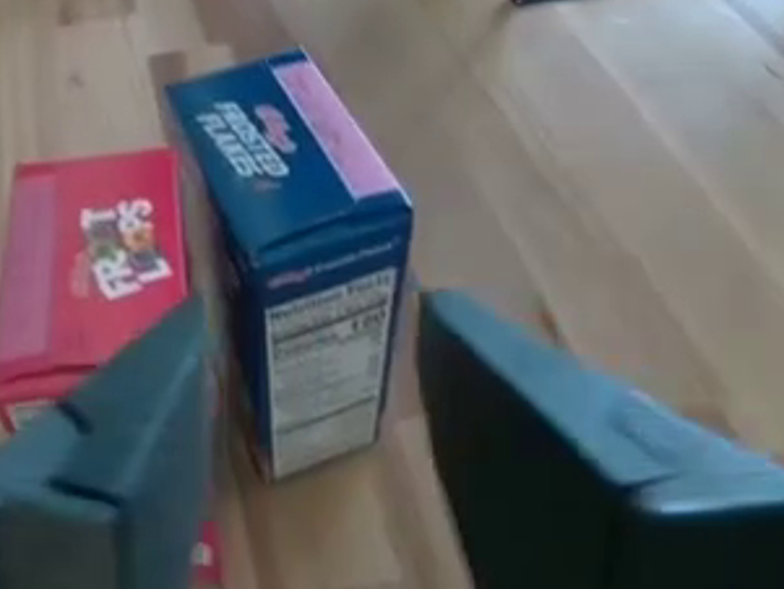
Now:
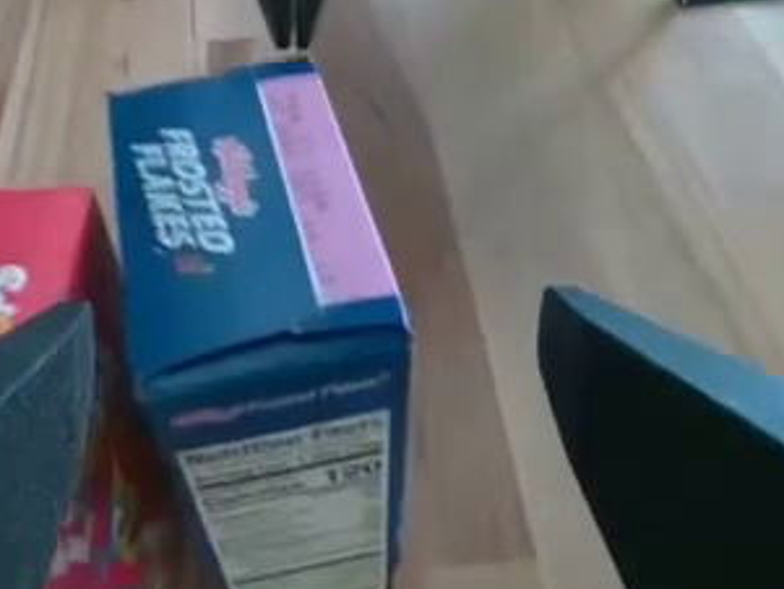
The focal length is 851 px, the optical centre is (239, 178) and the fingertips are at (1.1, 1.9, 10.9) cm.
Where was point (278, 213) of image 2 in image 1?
[311, 147]
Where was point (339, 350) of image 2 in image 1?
[369, 225]
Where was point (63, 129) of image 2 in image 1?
[35, 137]
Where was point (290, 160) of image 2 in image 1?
[309, 115]
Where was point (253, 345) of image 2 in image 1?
[318, 226]
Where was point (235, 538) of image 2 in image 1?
[287, 387]
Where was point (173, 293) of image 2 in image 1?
[256, 202]
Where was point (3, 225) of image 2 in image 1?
[120, 176]
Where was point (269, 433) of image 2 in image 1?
[322, 291]
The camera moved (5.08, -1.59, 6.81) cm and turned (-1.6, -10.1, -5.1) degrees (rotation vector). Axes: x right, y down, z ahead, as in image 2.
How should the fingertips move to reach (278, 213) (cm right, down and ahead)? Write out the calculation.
Match in image 1: (311, 147)
Lens distortion: small
Corrected for the turn = (311, 147) rotated by (1.6, 10.1, 5.1) degrees = (470, 135)
Shift in x = 470 - 278 = 192 px
Pixels from centre = 470 - 239 = 231 px
Depth = (focal length * move right - pixels from centre * move ahead) / shift = (851 * 5.08 - 231 * 6.81) / 192 = (4323.08 - 1573.11) / 192 = 2749.97 / 192 = 14.3 cm
Right of the camera = (x - centre x) * depth / focal length = (278 - 239) * 14.3 / 851 = 0.7 cm
Down from the camera = (y - centre y) * depth / focal length = (213 - 178) * 14.3 / 851 = 0.6 cm
Offset = (right, down, depth) - fingertips = (0.7, 0.6, 14.3) - (1.1, 1.9, 10.9) = (-0.4, -1.3, 3.4) cm
Between the fingers? no
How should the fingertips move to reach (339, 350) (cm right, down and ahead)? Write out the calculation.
Match in image 1: (369, 225)
Lens distortion: small
Corrected for the turn = (369, 225) rotated by (1.6, 10.1, 5.1) degrees = (524, 221)
Shift in x = 524 - 339 = 185 px
Pixels from centre = 524 - 239 = 285 px
Depth = (focal length * move right - pixels from centre * move ahead) / shift = (851 * 5.08 - 285 * 6.81) / 185 = (4323.08 - 1940.85) / 185 = 2382.23 / 185 = 12.9 cm
Right of the camera = (x - centre x) * depth / focal length = (339 - 239) * 12.9 / 851 = 1.5 cm
Down from the camera = (y - centre y) * depth / focal length = (350 - 178) * 12.9 / 851 = 2.6 cm
Offset = (right, down, depth) - fingertips = (1.5, 2.6, 12.9) - (1.1, 1.9, 10.9) = (0.4, 0.7, 2.0) cm
Between the fingers? no
